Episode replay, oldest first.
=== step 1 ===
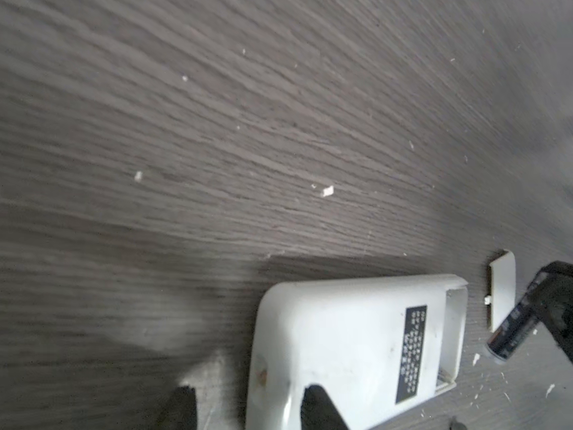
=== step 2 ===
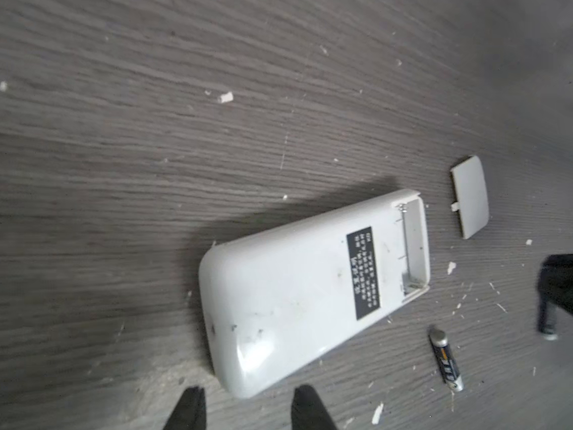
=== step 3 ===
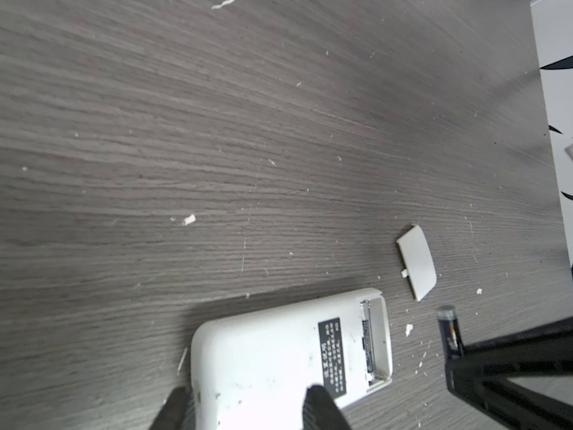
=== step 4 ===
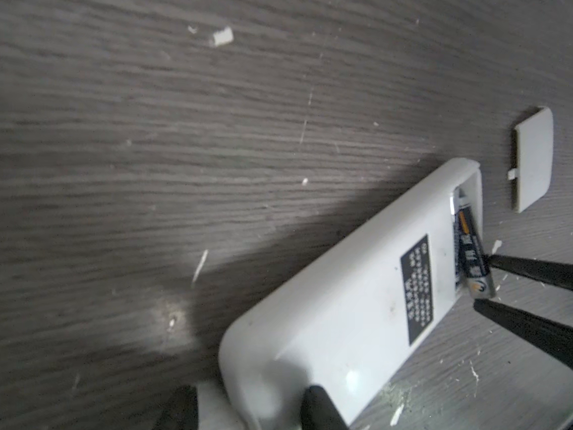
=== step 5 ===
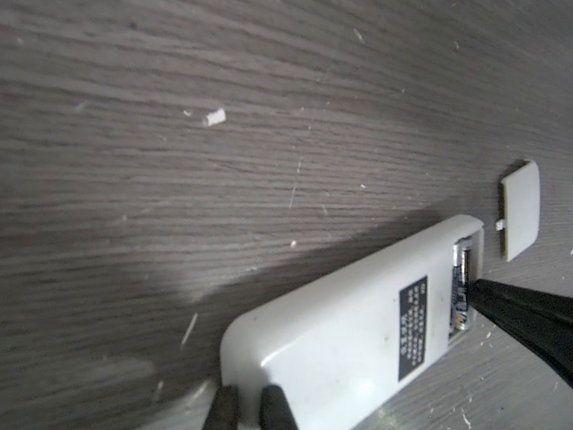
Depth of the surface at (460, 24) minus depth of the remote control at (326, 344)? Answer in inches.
2
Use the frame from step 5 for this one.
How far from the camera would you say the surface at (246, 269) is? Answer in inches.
4
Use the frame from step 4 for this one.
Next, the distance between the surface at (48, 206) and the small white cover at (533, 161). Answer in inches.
9
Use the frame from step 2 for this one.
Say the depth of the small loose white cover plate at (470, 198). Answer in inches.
10
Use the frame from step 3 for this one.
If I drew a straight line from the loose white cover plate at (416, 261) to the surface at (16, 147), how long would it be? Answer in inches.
10
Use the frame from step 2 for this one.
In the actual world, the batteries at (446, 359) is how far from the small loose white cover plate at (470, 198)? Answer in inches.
4
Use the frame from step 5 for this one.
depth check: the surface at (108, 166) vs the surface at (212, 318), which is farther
surface at (212, 318)
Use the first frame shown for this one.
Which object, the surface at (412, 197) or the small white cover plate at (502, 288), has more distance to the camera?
small white cover plate at (502, 288)
